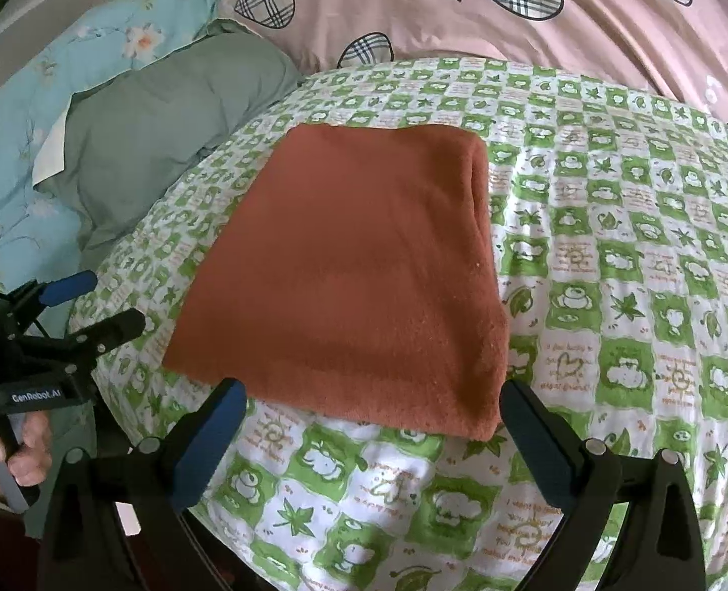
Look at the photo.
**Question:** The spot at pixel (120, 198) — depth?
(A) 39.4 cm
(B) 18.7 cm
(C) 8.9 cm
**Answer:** A

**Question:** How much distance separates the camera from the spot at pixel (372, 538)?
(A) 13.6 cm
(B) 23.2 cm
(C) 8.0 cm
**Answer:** A

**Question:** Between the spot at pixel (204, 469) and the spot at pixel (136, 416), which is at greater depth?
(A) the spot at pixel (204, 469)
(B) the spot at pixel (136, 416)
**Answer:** B

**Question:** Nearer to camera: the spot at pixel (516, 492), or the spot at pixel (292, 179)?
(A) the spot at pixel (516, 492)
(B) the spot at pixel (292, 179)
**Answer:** A

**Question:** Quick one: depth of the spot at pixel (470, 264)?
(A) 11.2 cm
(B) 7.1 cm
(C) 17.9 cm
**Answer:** C

